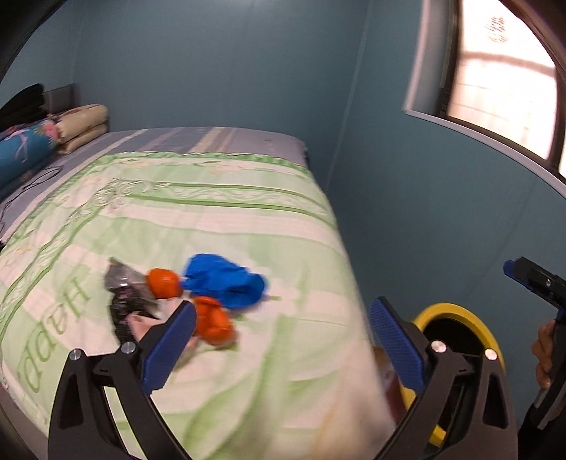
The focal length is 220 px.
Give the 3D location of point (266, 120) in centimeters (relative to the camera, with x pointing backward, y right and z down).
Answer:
(-144.9, -12.8, -89.3)

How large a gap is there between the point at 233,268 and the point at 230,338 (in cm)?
9.7

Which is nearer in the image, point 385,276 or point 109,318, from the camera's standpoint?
point 109,318

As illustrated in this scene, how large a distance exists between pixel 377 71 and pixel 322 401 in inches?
57.55

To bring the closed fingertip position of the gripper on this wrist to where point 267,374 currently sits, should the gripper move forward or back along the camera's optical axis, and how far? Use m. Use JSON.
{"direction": "forward", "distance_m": 0.084}

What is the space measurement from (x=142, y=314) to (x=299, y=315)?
0.674ft

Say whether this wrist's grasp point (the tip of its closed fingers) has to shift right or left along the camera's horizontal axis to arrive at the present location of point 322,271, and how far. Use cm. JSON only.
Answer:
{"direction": "right", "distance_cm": 6.6}

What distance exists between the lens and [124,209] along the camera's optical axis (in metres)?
0.430

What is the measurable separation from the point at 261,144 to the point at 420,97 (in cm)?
84.8

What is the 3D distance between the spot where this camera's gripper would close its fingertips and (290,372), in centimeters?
14.7

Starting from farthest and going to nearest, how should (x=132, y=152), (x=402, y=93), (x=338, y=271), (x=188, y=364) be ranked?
(x=132, y=152), (x=402, y=93), (x=338, y=271), (x=188, y=364)

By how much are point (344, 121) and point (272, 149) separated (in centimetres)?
78.3

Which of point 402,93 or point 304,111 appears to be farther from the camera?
point 304,111

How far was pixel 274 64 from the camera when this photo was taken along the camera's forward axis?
117.5 centimetres

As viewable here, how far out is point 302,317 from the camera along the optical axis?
0.280 meters

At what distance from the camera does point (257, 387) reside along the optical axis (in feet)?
0.656

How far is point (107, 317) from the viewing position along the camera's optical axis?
0.220 metres

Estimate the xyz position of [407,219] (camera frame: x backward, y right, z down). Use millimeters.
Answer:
(-709, 459, -78)

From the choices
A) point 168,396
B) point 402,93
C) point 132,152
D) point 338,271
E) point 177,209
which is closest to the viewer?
point 168,396

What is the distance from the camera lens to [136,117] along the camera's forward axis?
51.38 inches

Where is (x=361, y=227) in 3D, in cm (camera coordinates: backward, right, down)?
(-110.1, 41.1, -6.9)

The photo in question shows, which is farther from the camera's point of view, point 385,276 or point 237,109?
point 237,109

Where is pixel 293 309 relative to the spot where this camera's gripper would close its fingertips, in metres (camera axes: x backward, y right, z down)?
(-0.160, 0.014, 0.060)

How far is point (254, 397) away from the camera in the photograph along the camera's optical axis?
190 mm

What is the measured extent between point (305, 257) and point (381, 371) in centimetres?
23.4

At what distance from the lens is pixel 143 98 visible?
47.93 inches

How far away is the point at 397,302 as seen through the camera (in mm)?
705
